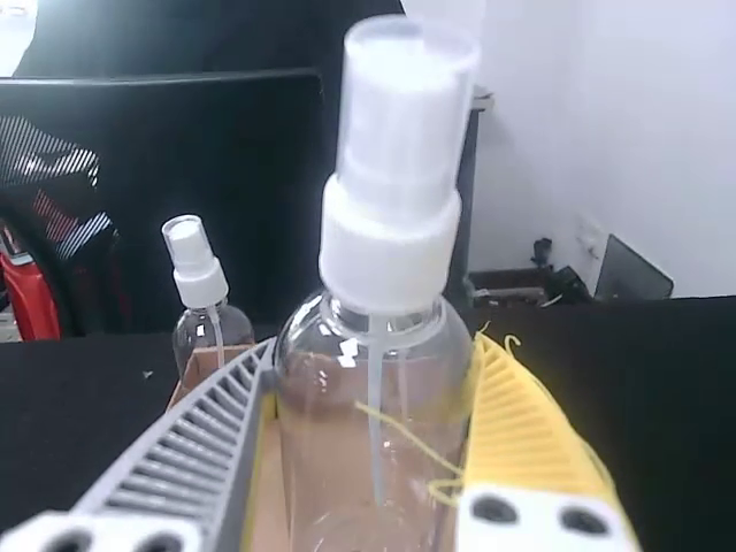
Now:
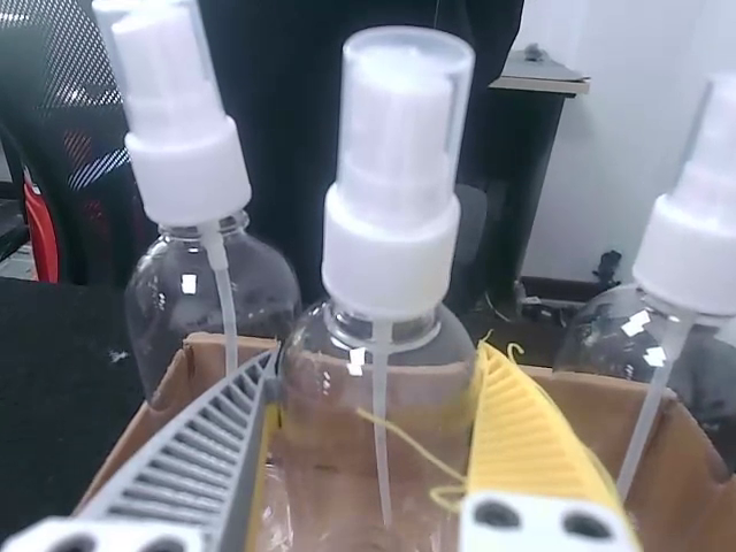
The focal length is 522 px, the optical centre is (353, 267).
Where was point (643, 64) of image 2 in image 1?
[539, 76]
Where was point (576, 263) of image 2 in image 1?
[515, 253]
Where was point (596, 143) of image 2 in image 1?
[512, 147]
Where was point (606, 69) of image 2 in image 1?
[509, 83]
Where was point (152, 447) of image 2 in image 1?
on the gripper
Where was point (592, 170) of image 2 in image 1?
[514, 171]
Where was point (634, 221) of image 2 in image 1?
[556, 209]
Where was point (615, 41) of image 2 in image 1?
[513, 59]
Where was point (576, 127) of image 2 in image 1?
[493, 135]
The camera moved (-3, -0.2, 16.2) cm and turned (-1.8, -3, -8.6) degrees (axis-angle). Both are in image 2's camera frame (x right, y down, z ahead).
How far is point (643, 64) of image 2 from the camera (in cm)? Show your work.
Match in image 1: (539, 76)
Lens distortion: small
Without the rotation = (539, 76) rotated by (1.8, 3, 8.6) degrees = (602, 86)
Parallax in x = 602 - 643 = -41 px
Pixels from centre = 602 - 353 = 249 px
Depth = (focal length × move right - pixels from centre × move ahead) / parallax = (522 × (-3) - 249 × 16.2) / (-41) = (-1566 - 4033.8) / (-41) = -5599.8 / (-41) = 136.6 cm
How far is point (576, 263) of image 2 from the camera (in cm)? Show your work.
Match in image 1: (515, 253)
Lens distortion: small
Without the rotation = (515, 253) rotated by (1.8, 3, 8.6) degrees = (547, 263)
Parallax in x = 547 - 576 = -29 px
Pixels from centre = 547 - 353 = 194 px
Depth = (focal length × move right - pixels from centre × move ahead) / parallax = (522 × (-3) - 194 × 16.2) / (-29) = (-1566 - 3142.8) / (-29) = -4708.8 / (-29) = 162.4 cm
